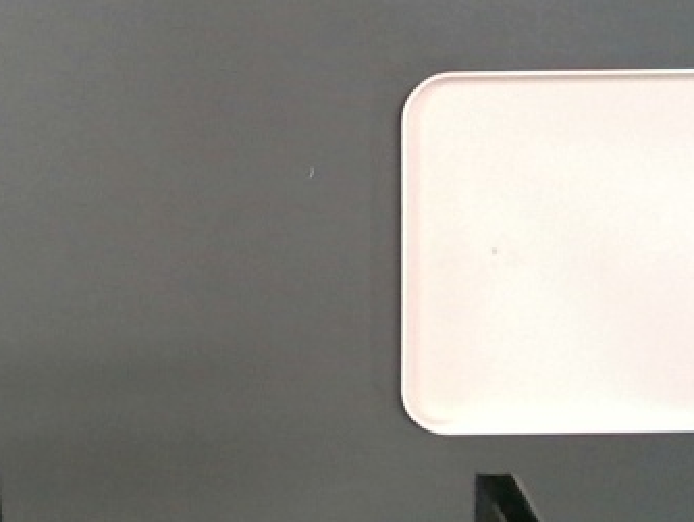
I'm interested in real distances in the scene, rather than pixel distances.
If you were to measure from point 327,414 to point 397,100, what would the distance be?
0.233 m

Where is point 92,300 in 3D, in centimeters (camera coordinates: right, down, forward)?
(-18.5, 2.9, 57.0)

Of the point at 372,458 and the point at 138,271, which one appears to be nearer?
the point at 138,271

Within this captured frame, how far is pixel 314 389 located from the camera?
594 millimetres

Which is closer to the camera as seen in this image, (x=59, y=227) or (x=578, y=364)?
(x=59, y=227)

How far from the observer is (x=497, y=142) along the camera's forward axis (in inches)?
22.39

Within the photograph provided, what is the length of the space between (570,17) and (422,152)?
13.6 centimetres

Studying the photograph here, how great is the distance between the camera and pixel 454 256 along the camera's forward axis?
1.909 feet

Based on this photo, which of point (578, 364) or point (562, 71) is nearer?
point (562, 71)

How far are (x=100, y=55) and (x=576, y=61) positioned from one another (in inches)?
13.01

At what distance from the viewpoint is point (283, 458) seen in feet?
1.977

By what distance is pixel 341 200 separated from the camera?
56.8 centimetres

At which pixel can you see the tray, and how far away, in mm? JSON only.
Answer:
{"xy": [668, 250], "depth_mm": 593}

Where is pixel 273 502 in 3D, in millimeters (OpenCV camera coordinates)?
(-56, 180, 609)

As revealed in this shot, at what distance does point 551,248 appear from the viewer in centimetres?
58.6

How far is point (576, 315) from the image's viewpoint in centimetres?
59.7

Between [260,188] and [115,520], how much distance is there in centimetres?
27.6

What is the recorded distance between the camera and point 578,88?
566mm
